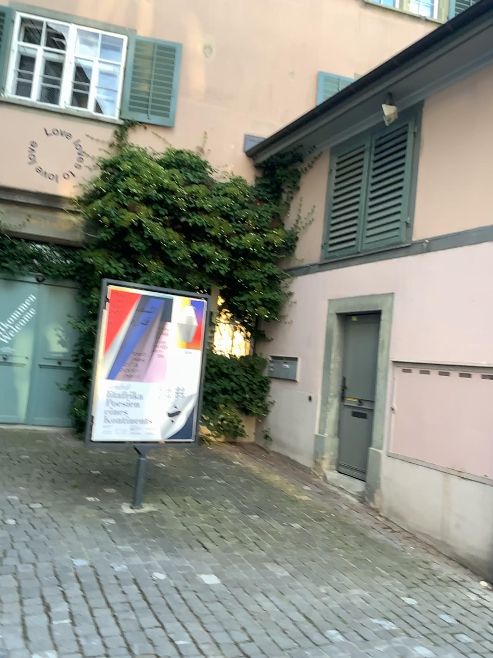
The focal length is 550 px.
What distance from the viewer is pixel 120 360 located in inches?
185

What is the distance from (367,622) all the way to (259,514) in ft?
5.63

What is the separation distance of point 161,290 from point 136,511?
75.0 inches

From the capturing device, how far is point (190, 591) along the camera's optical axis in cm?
327

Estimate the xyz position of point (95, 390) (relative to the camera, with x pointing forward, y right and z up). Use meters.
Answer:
(4.59, -1.26, -0.58)

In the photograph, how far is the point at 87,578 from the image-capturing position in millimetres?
3230

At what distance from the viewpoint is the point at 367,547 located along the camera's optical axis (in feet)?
14.9

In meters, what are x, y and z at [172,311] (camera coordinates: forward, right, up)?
(4.97, -0.67, 0.10)

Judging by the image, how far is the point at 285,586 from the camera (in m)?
3.59

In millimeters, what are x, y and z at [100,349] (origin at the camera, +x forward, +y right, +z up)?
(4594, -1222, -233)

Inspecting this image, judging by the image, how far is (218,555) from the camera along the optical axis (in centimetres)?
387

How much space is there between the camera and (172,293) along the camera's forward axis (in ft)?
16.4

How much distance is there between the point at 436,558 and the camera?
182 inches

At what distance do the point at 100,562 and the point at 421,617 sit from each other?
2.08 meters

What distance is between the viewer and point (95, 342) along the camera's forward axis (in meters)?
4.62
